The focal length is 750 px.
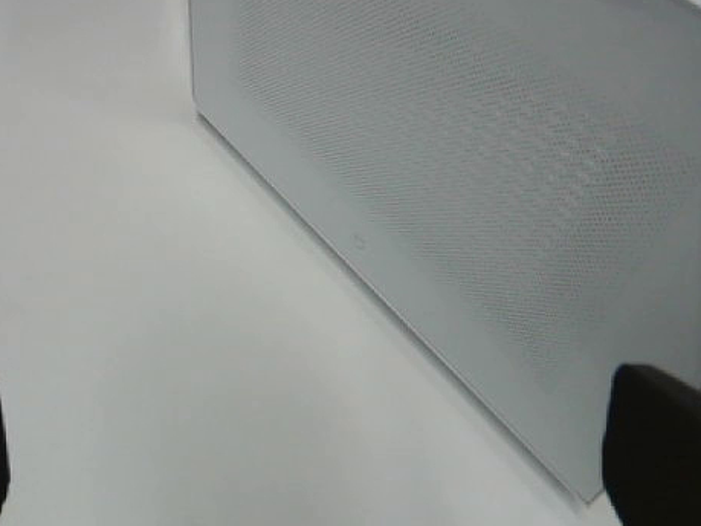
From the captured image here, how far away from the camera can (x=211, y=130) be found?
0.513m

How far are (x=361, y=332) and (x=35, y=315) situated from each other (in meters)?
0.181

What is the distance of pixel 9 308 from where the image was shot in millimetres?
413

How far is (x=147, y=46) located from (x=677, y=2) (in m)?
0.423

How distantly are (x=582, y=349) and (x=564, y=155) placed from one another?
0.088 metres

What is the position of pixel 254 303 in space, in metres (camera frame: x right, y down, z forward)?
(-0.056, 0.023, 0.435)

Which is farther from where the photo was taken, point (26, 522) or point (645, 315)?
point (26, 522)

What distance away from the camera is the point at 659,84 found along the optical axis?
24.0cm

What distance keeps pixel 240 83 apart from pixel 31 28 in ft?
0.707

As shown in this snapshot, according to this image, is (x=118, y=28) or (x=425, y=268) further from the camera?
(x=118, y=28)

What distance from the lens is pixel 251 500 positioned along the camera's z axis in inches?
14.53

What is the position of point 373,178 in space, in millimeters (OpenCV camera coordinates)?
(12, -43, 384)

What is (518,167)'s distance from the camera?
11.90 inches

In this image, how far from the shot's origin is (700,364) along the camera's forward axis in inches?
11.00

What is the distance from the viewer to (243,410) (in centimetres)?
39.6

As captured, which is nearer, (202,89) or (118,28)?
(202,89)

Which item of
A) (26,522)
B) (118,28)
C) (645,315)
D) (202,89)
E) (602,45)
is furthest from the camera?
(118,28)

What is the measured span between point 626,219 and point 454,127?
8.2cm

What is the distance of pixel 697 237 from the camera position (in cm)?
25.6

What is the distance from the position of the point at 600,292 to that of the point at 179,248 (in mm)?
252

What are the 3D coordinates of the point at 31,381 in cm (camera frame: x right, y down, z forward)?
(-16.6, 6.2, 39.0)

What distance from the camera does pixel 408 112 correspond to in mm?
338

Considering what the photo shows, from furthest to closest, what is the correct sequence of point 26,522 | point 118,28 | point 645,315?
point 118,28, point 26,522, point 645,315
